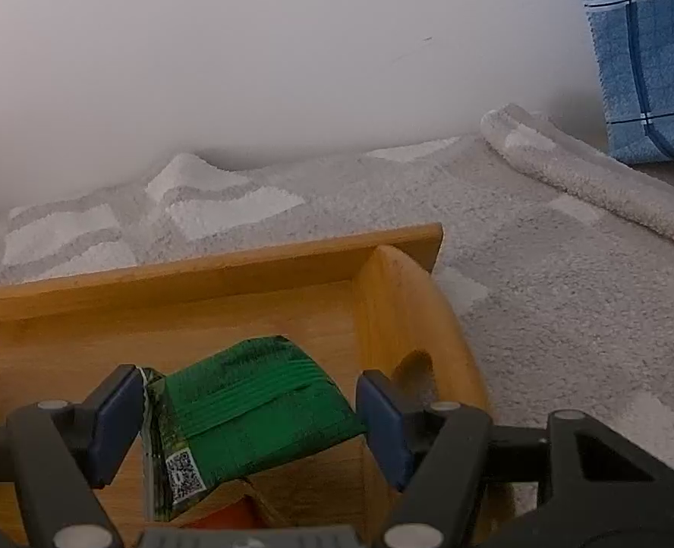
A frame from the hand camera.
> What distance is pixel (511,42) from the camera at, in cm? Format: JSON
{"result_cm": 41.9}
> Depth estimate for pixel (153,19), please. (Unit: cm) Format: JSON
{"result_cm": 41.4}
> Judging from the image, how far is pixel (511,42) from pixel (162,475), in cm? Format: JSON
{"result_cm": 41.9}
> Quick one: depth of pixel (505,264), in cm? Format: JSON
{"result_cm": 26.3}
